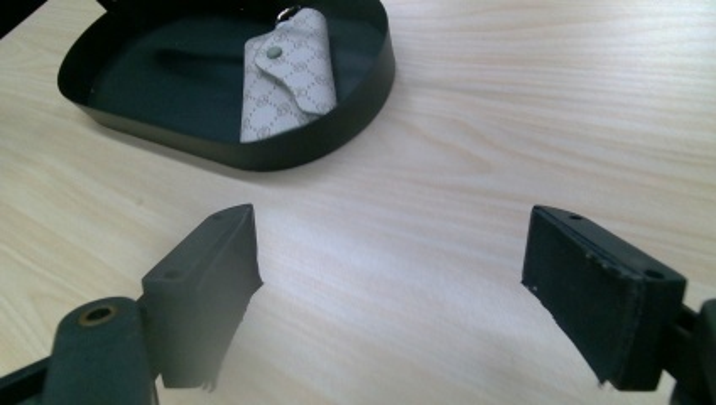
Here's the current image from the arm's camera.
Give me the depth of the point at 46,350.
Approximately 20.2 centimeters.
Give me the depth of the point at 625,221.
Approximately 16.1 centimeters.
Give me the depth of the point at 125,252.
Approximately 22.4 centimeters.
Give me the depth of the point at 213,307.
Approximately 7.4 centimeters.
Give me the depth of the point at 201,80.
Approximately 29.4 centimeters.
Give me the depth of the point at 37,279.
Approximately 23.1 centimeters.
